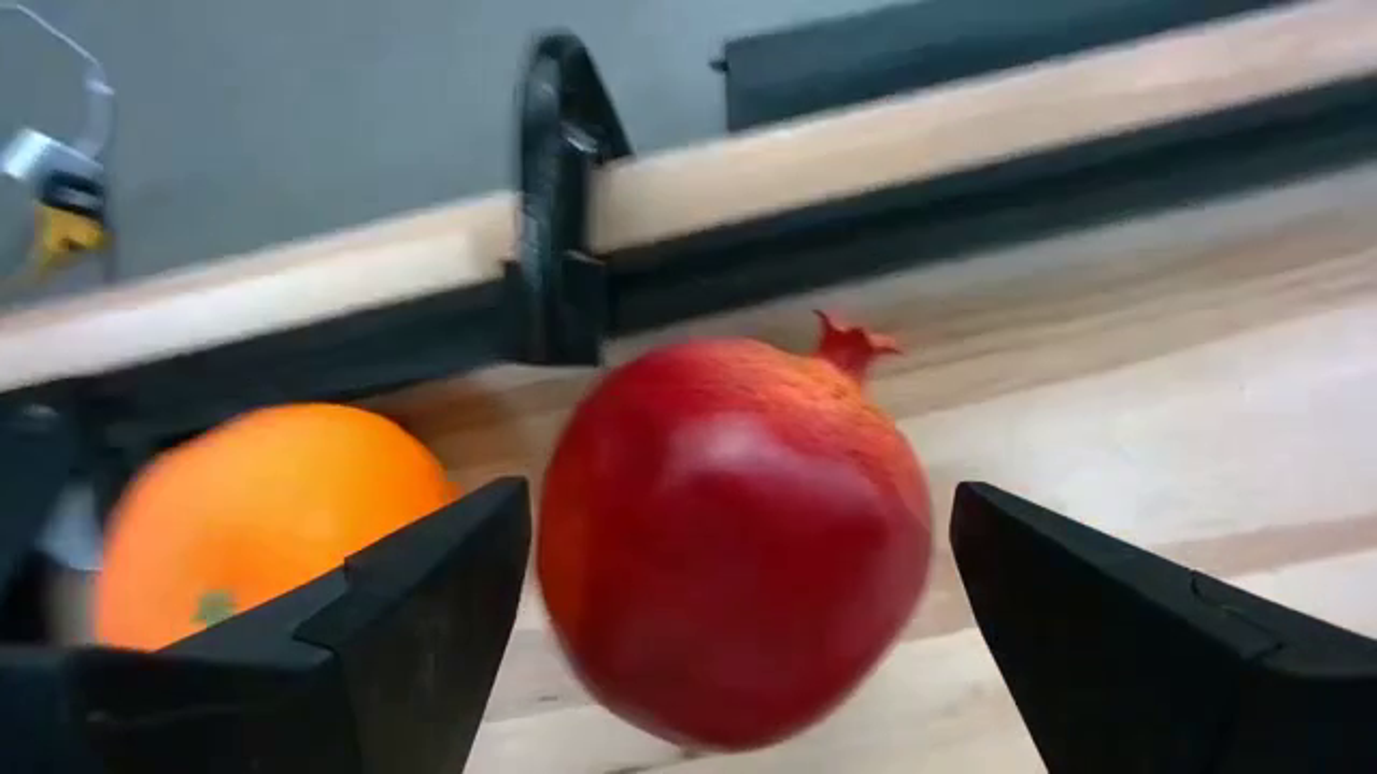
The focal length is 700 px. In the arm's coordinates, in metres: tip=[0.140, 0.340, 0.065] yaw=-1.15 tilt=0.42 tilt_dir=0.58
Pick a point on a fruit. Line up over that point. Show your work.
Fruit: at (732, 562)
Where the gripper would land: (757, 511)
Gap right in the picture: about -0.005 m
Gap up in the picture: about -0.008 m
Picture right, in the arm's axes = (cos(yaw), sin(yaw)) = (cos(-1.15), sin(-1.15)) = (0.408, -0.913)
Picture up, in the arm's axes = (-sin(yaw), cos(yaw)) = (0.913, 0.408)
Move = gap right * picture right + gap up * picture up = -0.005 * (0.408, -0.913) + (-0.008) * (0.913, 0.408) = (-0.009, 0.001) m
Target = tip + move = (0.140, 0.340) + (-0.009, 0.001) = (0.131, 0.341) m
Length of the move = sqrt((-0.009)^2 + 0.001^2) = 0.009 m
Lined up before the move (within 0.02 m)? 0.009 < 0.02, so yes
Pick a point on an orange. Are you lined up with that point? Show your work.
Orange: at (246, 517)
Where the gripper would land: (757, 511)
Gap right in the picture: about -0.100 m
Gap up in the picture: about -0.003 m
Picture right, in the arm's axes = (cos(yaw), sin(yaw)) = (cos(-1.15), sin(-1.15)) = (0.408, -0.913)
Picture up, in the arm's axes = (-sin(yaw), cos(yaw)) = (0.913, 0.408)
Move = gap right * picture right + gap up * picture up = -0.100 * (0.408, -0.913) + (-0.003) * (0.913, 0.408) = (-0.044, 0.090) m
Target = tip + move = (0.140, 0.340) + (-0.044, 0.090) = (0.096, 0.430) m
Length of the move = sqrt((-0.044)^2 + 0.090^2) = 0.100 m
Lined up (within 0.02 m)? 0.100 >= 0.02, so no
